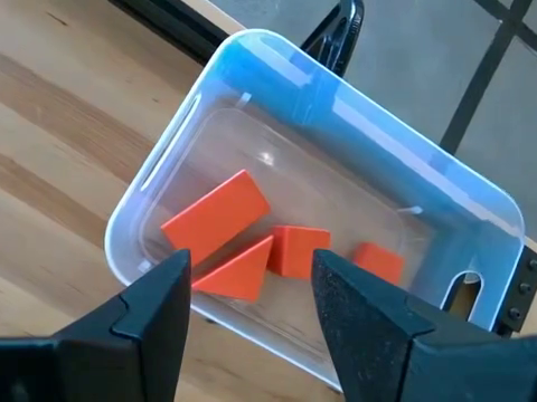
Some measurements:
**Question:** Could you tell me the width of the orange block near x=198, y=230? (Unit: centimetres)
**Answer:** 2.9

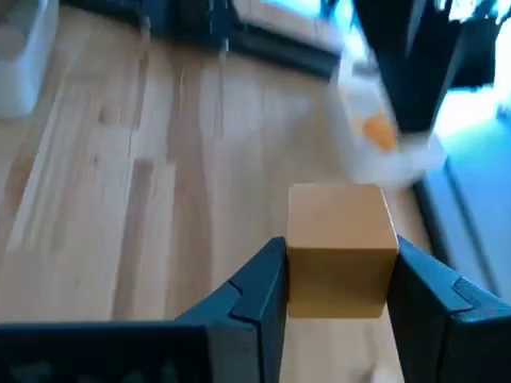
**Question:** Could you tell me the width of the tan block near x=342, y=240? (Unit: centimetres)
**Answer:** 2.9

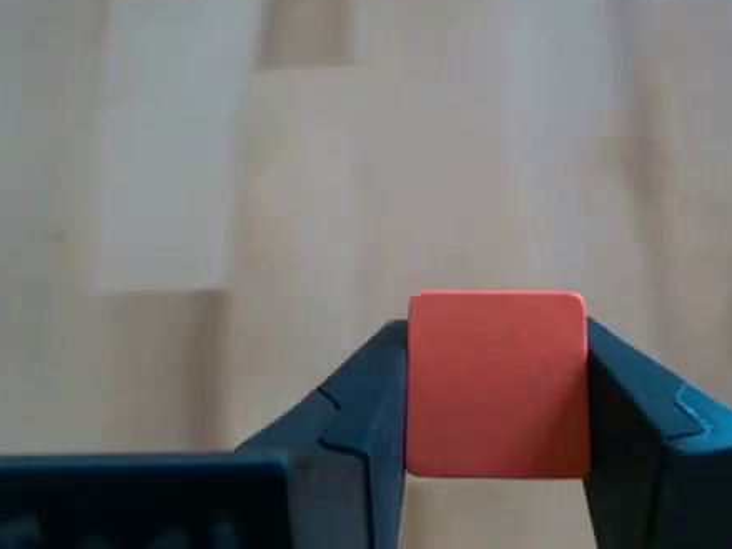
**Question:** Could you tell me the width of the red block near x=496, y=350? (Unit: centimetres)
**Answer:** 2.8

